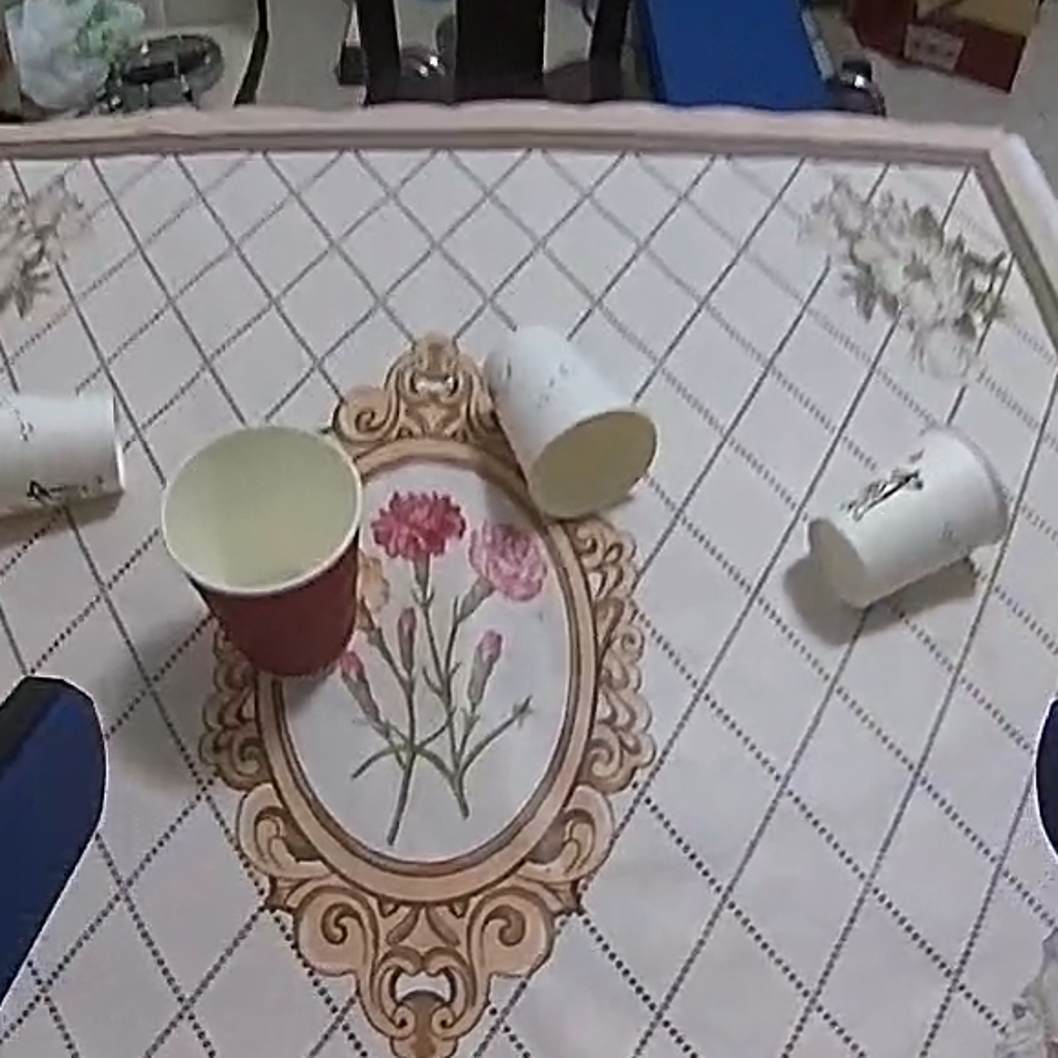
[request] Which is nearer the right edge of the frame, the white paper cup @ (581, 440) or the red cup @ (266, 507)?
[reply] the white paper cup
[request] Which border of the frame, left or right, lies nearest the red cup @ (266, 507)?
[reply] left
